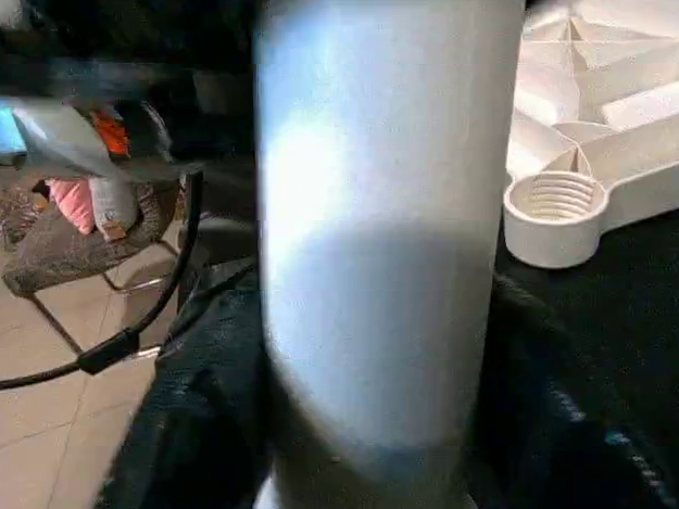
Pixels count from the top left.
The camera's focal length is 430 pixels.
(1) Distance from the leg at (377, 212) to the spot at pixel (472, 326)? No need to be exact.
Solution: The distance is about 3 centimetres.
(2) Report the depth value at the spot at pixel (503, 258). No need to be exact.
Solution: Depth: 29 centimetres.
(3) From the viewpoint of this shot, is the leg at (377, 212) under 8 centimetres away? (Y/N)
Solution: Y
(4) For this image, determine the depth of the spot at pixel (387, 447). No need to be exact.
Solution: The spot at pixel (387, 447) sits about 7 centimetres away.
